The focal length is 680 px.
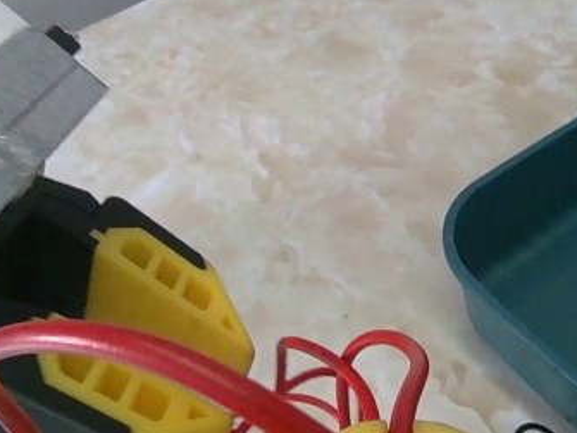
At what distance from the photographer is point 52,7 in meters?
0.698

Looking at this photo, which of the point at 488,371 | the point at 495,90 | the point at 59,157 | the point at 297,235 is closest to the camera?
the point at 488,371

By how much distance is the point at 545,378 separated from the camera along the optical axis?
29.0 cm

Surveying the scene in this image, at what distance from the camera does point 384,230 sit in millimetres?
426

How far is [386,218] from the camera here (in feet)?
1.419

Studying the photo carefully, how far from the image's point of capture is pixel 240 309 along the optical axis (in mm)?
406

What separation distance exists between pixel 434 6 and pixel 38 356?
506 millimetres

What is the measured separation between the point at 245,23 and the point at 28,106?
0.497 m

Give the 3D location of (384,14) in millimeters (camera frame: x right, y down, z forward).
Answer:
(86, -180, 597)

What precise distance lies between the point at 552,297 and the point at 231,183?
0.231 m

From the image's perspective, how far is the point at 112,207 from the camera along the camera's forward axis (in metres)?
0.229

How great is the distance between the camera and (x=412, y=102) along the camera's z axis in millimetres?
507

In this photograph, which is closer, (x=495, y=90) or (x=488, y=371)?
(x=488, y=371)

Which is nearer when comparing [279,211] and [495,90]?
[279,211]

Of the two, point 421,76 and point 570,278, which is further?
point 421,76

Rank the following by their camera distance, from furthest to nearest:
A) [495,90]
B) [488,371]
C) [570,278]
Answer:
[495,90] > [570,278] > [488,371]

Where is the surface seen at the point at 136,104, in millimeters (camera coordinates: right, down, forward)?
(-120, -91, 569)

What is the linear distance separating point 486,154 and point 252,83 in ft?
0.678

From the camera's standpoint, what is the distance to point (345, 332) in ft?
1.248

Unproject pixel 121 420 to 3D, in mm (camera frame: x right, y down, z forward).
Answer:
(-43, 53, 187)

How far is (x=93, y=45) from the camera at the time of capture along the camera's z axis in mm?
643

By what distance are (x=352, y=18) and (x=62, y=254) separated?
0.447 m

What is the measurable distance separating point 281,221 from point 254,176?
50 millimetres
